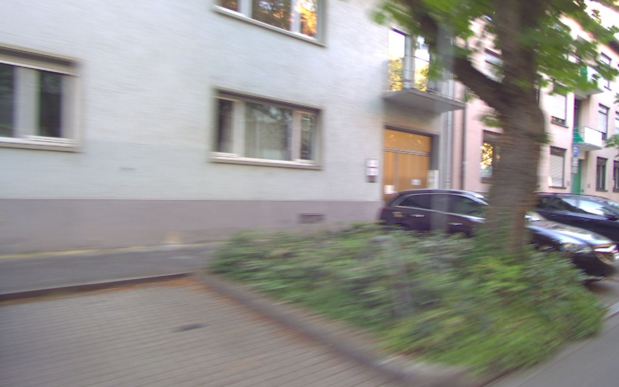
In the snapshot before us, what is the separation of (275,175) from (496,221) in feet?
20.0

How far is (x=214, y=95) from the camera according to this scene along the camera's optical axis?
915cm

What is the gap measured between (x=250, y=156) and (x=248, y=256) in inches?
161

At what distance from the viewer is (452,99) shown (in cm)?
402

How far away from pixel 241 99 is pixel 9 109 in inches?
260

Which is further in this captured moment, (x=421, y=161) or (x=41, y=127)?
(x=421, y=161)

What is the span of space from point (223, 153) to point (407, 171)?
28.4 feet

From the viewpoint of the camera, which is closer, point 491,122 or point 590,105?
point 491,122

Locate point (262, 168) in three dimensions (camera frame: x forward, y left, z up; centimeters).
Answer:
(981, 107, 56)

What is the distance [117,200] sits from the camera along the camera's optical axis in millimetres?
7821

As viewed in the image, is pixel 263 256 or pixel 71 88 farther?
pixel 71 88

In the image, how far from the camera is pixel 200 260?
7017mm

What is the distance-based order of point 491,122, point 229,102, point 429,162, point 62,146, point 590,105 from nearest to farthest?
1. point 491,122
2. point 62,146
3. point 229,102
4. point 429,162
5. point 590,105

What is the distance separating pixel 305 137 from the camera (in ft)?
47.7

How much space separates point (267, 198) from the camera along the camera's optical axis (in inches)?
387

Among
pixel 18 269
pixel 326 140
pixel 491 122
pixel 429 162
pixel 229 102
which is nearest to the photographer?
pixel 491 122

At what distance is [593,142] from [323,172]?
57.9ft

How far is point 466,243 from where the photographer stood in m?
5.10

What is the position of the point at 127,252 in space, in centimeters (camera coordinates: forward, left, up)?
(739, 316, -99)

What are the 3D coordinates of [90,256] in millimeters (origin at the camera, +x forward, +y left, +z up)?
(6993, 3585, -999)

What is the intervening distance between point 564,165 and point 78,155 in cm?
2150

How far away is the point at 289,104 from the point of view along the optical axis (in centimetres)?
1035

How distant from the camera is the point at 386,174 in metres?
12.9
